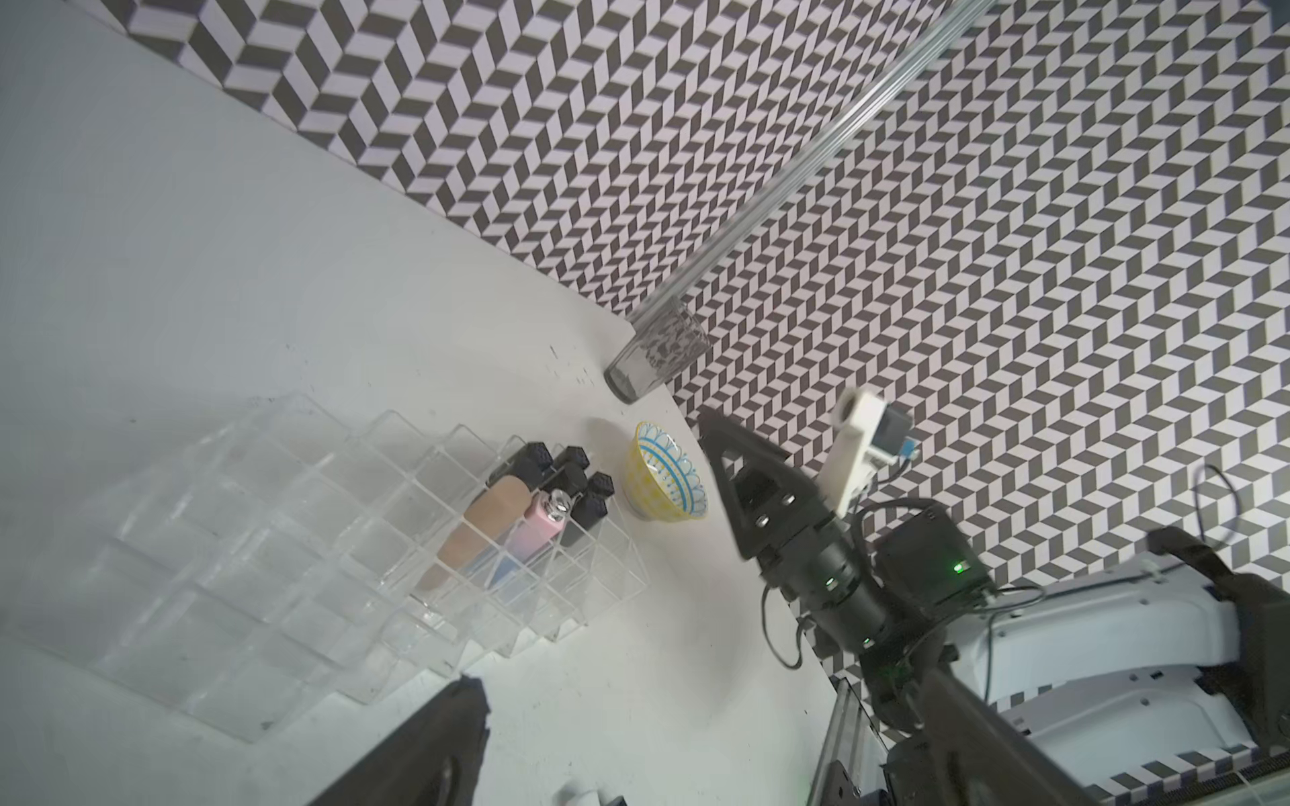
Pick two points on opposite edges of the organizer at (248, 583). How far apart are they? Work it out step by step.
Physical size ≈ 15.8 cm
Edge pixels: (261, 409), (359, 701)
Size in the image = √((359 − 261)² + (701 − 409)²) = 308 px
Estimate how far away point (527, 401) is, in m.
0.468
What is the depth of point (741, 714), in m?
0.458
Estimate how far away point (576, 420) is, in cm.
53.0
